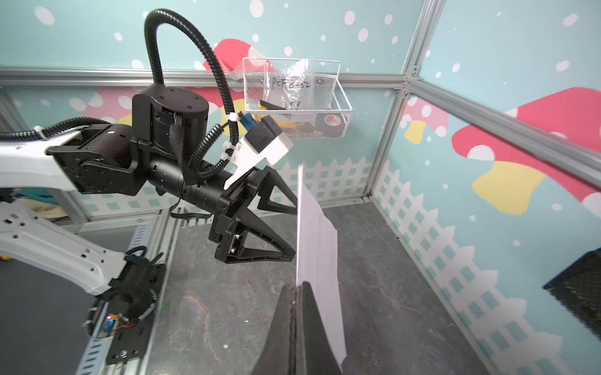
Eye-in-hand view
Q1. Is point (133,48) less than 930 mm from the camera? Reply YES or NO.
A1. YES

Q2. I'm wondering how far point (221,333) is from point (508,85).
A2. 777 mm

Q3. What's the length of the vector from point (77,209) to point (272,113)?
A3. 690 mm

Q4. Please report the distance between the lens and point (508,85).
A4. 416 mm

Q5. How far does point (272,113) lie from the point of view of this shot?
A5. 450 mm

